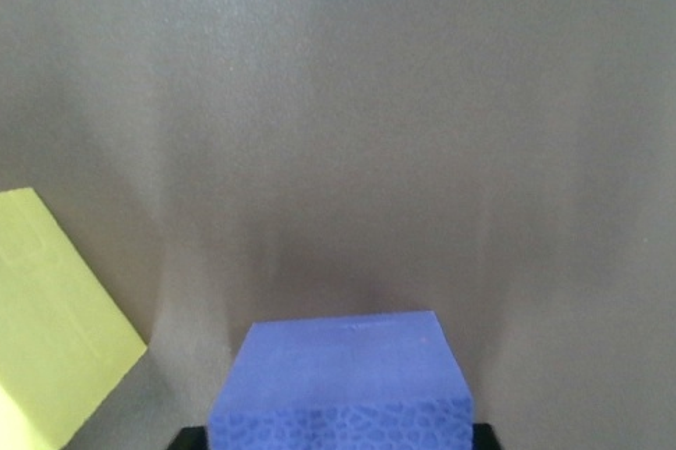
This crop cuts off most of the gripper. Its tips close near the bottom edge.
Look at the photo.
Q1. Estimate the distance from the fingertips to the purple block at x=339, y=446.
[a] 0.105 m [b] 0.048 m
A1. b

